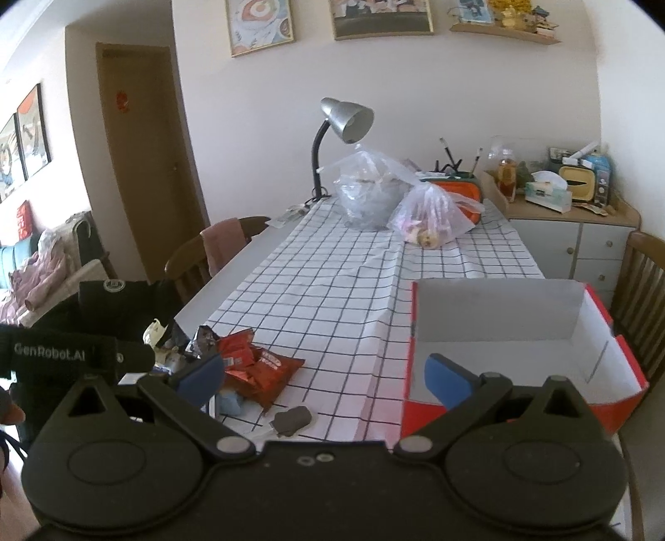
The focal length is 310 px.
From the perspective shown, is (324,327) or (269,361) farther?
(324,327)

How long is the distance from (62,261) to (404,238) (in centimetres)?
187.1

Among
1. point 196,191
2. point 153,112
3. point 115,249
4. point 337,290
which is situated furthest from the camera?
point 196,191

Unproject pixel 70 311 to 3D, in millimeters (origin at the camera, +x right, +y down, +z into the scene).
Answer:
(-729, 81, 655)

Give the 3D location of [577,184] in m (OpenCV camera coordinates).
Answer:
(0.901, -0.355, 0.800)

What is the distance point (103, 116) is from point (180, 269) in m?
1.737

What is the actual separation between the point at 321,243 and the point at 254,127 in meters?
0.693

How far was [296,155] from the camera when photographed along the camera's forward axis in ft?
3.868

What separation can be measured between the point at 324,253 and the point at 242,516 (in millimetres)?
742

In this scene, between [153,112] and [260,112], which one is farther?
[153,112]

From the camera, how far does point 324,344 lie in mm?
478

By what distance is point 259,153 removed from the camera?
1207 millimetres

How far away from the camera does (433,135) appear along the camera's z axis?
40.13 inches

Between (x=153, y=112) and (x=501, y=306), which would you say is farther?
(x=153, y=112)

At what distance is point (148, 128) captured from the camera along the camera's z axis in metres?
2.021

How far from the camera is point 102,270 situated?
157.8 cm

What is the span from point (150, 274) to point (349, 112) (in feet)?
6.656

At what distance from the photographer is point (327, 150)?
1.152m

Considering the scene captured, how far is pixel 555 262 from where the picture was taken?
81.9cm

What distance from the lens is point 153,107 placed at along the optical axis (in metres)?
2.020

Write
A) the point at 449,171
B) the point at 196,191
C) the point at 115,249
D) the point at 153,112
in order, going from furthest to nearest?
1. the point at 196,191
2. the point at 153,112
3. the point at 115,249
4. the point at 449,171

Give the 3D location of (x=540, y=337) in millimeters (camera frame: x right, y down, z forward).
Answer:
(326, 82, 387)

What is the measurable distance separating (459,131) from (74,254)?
7.171ft
